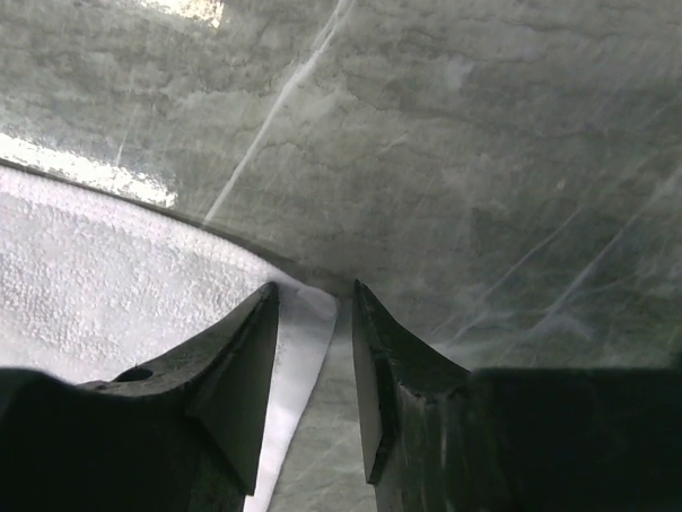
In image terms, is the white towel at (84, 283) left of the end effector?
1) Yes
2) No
1
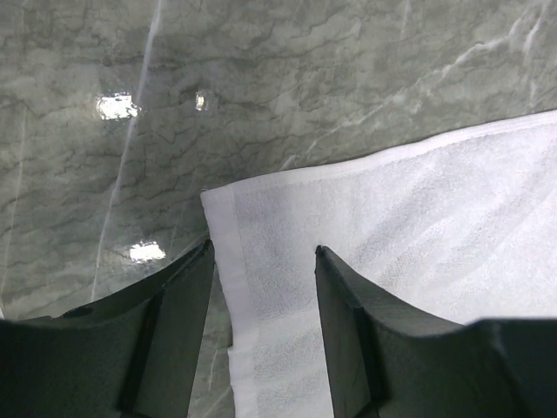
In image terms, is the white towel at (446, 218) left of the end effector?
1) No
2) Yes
1
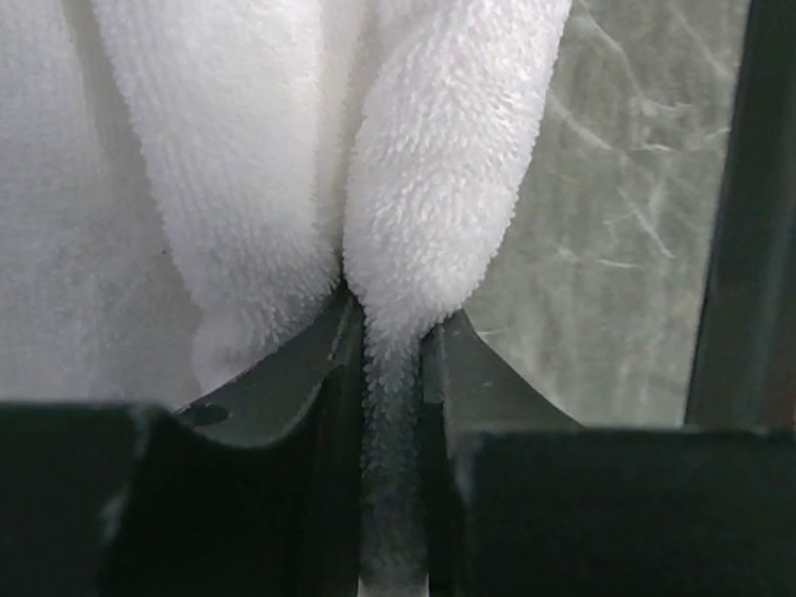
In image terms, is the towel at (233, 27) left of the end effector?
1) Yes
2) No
1
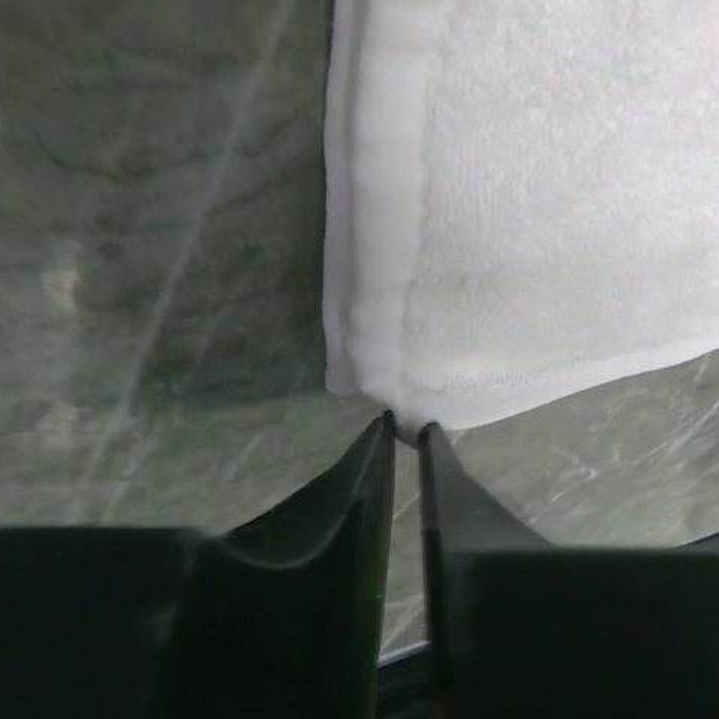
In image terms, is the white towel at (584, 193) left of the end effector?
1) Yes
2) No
2
